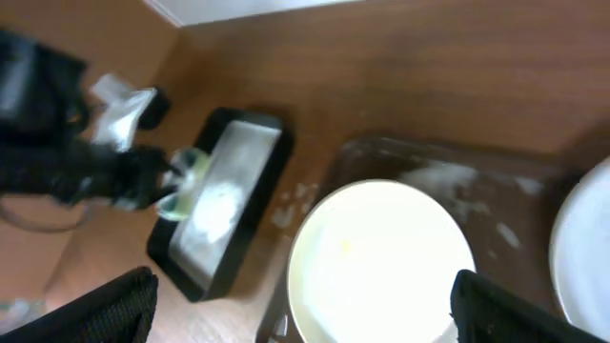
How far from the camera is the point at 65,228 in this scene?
0.78 metres

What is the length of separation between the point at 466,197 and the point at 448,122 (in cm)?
8.6

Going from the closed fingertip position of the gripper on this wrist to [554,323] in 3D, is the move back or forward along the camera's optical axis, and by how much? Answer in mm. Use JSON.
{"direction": "back", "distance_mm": 33}

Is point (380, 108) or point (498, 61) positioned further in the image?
point (380, 108)

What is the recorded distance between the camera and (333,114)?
1.396 feet

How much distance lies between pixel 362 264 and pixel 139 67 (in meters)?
0.81

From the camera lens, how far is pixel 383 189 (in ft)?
1.04

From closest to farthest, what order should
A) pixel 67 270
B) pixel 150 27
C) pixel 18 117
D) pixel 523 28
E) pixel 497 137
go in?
1. pixel 18 117
2. pixel 497 137
3. pixel 523 28
4. pixel 67 270
5. pixel 150 27

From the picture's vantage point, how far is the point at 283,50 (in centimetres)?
54.9

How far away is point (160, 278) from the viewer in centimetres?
51.5

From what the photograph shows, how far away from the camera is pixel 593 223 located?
213 millimetres

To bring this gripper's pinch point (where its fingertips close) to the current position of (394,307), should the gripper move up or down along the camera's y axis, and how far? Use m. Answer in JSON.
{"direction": "down", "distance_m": 0.093}

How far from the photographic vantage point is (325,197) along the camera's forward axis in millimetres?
379

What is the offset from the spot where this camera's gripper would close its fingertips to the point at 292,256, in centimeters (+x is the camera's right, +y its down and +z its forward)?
(-1.1, 6.2, 25.2)

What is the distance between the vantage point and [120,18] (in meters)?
0.78

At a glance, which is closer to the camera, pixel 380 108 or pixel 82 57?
pixel 380 108

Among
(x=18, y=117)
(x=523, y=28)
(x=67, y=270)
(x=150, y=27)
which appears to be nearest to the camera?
(x=18, y=117)

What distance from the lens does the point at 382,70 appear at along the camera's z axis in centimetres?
40.3

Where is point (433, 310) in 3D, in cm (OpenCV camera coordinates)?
(11.4, 12.2, 26.7)

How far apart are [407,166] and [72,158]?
0.31 m

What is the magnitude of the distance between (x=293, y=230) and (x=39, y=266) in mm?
767

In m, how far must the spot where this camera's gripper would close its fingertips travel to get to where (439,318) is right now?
0.22

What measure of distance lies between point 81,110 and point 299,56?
1.148ft

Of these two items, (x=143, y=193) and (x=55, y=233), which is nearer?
(x=143, y=193)

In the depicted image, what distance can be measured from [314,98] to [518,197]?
0.948 feet

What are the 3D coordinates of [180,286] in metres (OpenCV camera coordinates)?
(-0.174, 0.166, 0.440)

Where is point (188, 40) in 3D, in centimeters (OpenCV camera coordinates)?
(-30.5, -34.8, 82.4)
